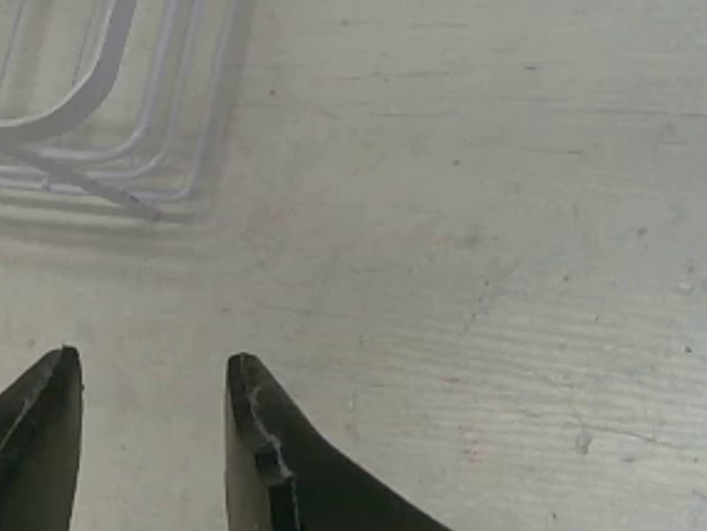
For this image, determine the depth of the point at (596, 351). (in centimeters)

29.1

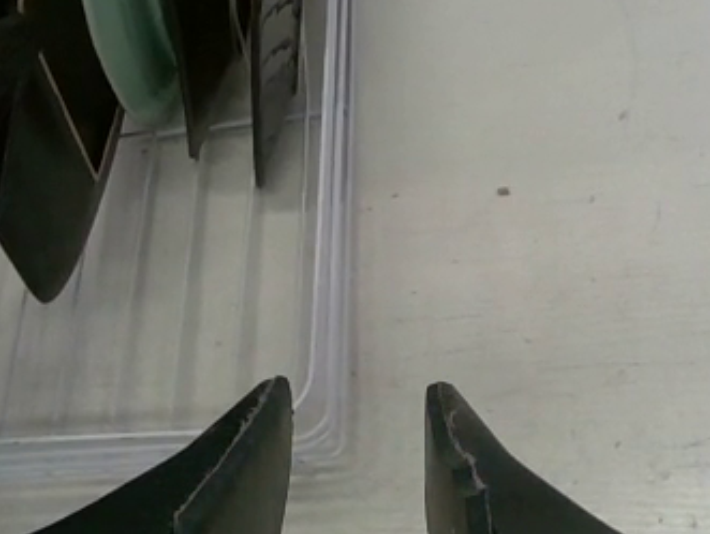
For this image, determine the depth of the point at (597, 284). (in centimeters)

39.1

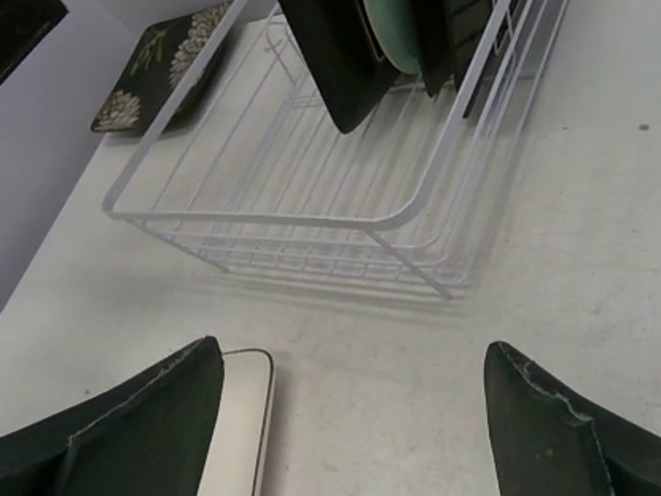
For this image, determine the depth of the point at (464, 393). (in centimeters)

38.3

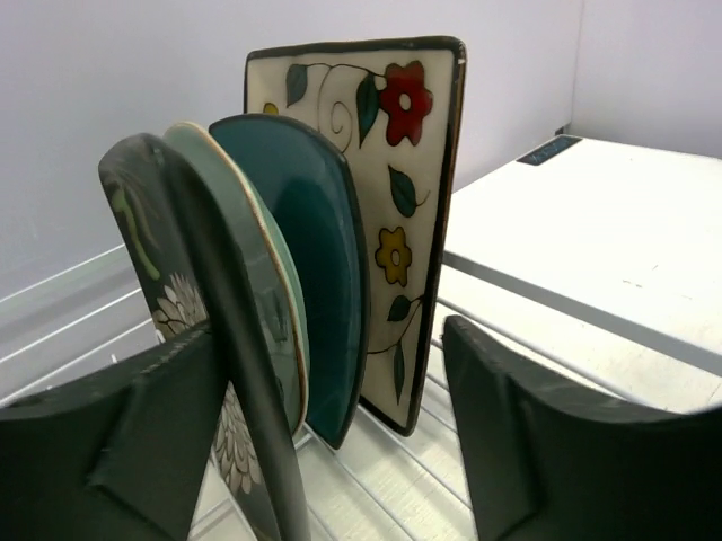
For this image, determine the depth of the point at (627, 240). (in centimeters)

40.3

